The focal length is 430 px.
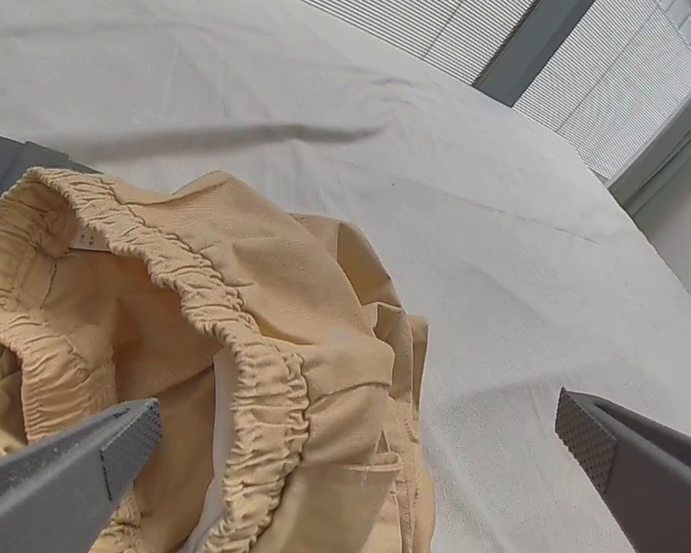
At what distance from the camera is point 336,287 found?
0.698ft

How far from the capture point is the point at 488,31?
4.047 ft

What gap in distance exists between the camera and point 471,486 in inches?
11.74

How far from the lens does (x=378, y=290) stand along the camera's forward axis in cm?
29.2

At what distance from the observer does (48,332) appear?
0.476 feet

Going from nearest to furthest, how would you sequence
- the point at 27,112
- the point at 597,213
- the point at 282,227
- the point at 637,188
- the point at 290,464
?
the point at 290,464 → the point at 282,227 → the point at 27,112 → the point at 597,213 → the point at 637,188

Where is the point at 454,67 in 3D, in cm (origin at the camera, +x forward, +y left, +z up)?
(132.2, -38.0, 70.8)

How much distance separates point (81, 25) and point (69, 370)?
16.62 inches

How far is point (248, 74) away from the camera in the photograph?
495 mm

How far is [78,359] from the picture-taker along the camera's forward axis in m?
0.149

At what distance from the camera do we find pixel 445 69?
131.9cm

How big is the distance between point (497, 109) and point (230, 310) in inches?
50.58

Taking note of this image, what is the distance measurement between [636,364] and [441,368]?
396 mm

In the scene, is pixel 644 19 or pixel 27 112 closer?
pixel 27 112

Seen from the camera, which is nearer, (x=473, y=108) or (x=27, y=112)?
(x=27, y=112)

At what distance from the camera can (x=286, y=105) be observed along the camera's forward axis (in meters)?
0.496

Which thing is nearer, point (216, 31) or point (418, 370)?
point (418, 370)

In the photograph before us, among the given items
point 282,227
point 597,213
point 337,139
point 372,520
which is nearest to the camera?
point 372,520

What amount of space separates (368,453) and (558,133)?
5.815 feet

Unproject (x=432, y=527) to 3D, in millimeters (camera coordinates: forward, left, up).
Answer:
(237, -49, -149)

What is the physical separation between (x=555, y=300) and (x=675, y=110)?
5.924ft

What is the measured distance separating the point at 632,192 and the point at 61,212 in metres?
2.245

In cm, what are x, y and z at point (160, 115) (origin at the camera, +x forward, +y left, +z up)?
(35.3, 17.2, 14.2)
